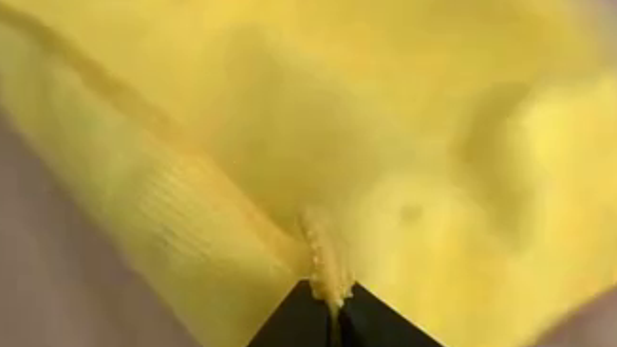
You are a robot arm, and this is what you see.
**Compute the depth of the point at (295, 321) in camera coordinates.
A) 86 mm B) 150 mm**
A

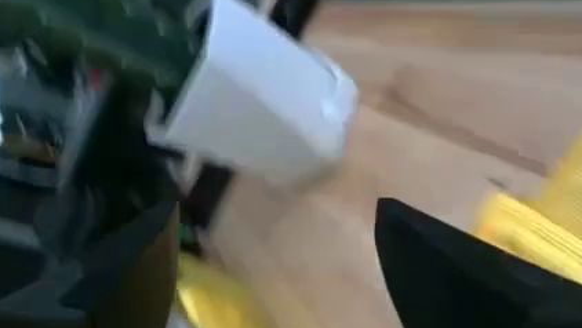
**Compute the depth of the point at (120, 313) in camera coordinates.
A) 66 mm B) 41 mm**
A

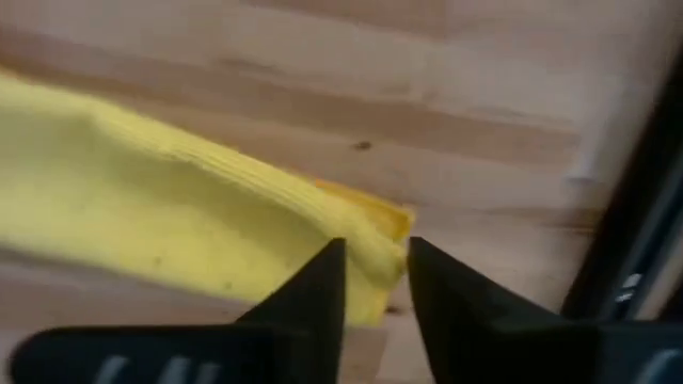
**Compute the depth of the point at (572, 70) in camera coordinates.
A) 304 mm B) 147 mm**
B

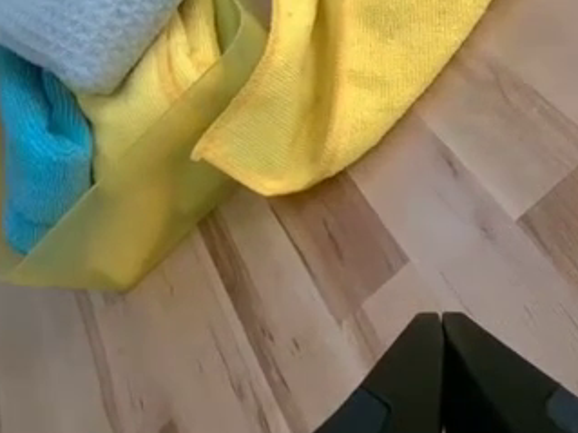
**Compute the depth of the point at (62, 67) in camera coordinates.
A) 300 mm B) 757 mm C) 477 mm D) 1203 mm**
A

